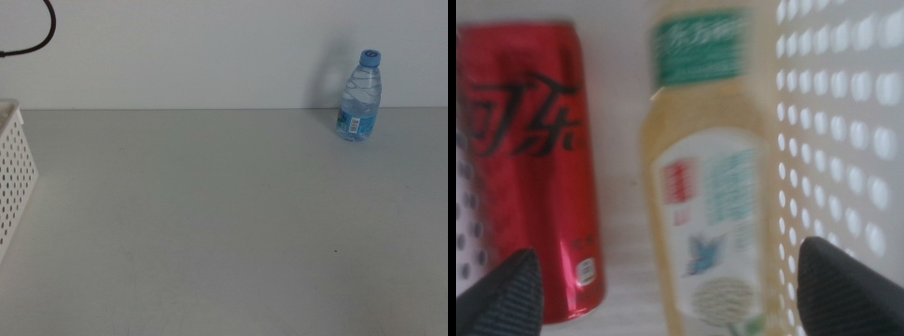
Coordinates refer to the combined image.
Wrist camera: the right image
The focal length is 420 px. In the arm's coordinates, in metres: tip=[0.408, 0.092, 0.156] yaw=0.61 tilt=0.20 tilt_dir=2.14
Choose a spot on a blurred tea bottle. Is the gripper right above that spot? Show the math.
Blurred tea bottle: at (710, 178)
Spot straight below the gripper: (667, 207)
Gap right in the image: about 0.021 m
Gap up in the image: about 0.014 m
Image right, in the arm's axes = (cos(yaw), sin(yaw)) = (cos(0.61), sin(0.61)) = (0.820, 0.573)
Image up, in the arm's axes = (-sin(yaw), cos(yaw)) = (-0.573, 0.820)
Move = gap right * image right + gap up * image up = 0.021 * (0.820, 0.573) + 0.014 * (-0.573, 0.820) = (0.009, 0.024) m
Target = tip + move = (0.408, 0.092) + (0.009, 0.024) = (0.417, 0.116) m
Length of the move = sqrt(0.009^2 + 0.024^2) = 0.026 m
Lined up (within 0.02 m)? 0.026 >= 0.02, so no
